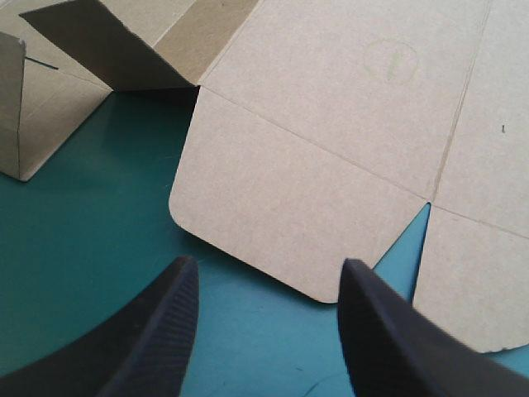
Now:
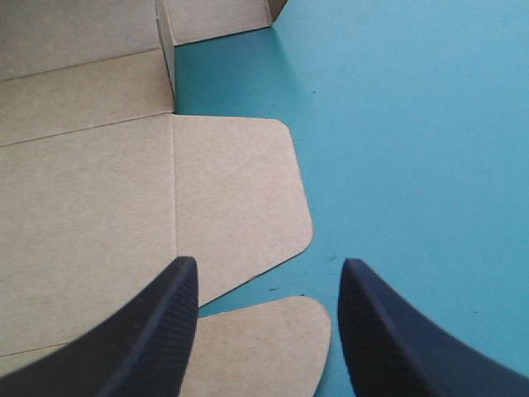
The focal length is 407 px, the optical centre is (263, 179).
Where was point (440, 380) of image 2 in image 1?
on the gripper
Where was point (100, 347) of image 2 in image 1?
on the gripper
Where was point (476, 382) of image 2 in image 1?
on the gripper
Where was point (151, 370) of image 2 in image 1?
on the gripper
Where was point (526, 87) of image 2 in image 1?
out of view
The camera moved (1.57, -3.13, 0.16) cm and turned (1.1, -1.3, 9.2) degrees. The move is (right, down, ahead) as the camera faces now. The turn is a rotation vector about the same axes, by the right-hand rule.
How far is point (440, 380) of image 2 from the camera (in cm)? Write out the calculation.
Match in image 1: it moves with the camera, so can't triangulate
Estimated depth ≈ 6.4 cm
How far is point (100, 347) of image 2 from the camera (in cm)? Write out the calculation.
Match in image 1: it moves with the camera, so can't triangulate
Estimated depth ≈ 7.3 cm
